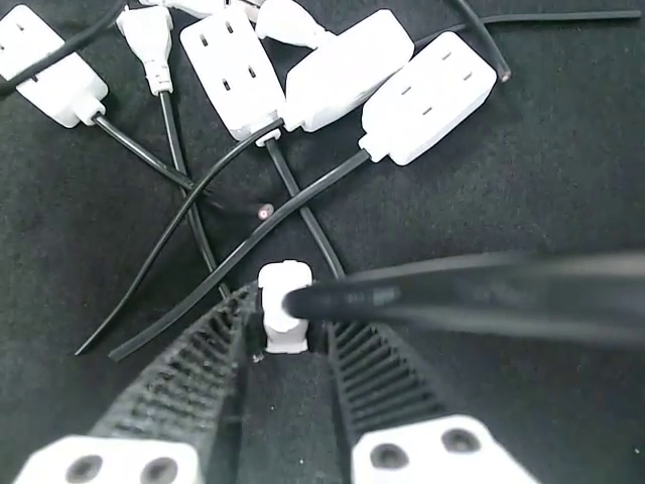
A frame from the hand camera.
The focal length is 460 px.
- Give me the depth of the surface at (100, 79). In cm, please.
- 20.7 cm
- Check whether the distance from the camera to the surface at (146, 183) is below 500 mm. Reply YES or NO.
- YES
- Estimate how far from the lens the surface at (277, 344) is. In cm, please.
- 12.4 cm
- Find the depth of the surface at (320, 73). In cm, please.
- 17.7 cm
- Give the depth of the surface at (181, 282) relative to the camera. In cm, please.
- 19.7 cm
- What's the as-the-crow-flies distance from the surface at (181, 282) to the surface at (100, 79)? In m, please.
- 0.099 m
